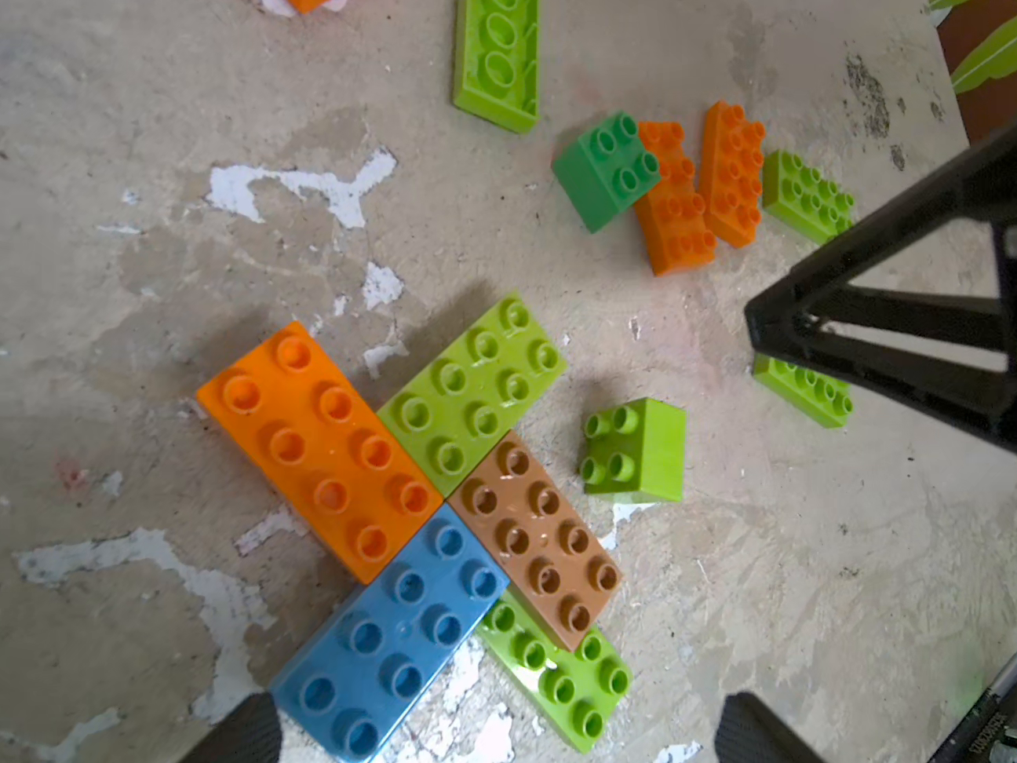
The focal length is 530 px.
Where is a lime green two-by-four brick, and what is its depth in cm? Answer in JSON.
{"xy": [577, 684], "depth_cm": 18.1}
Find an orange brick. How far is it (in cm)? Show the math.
Position in the image: (285, 400)
Endpoints: (244, 357), (408, 540)
Span in the image = sqrt((408 - 244)^2 + (540 - 357)^2) = 246 px
Physical span: about 6.3 cm
Depth = focal length * physical span / span in the image = 530 * 6.3 / 246 = 13.6 cm
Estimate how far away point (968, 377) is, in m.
0.122
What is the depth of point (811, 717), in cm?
25.1
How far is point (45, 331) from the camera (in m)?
0.133
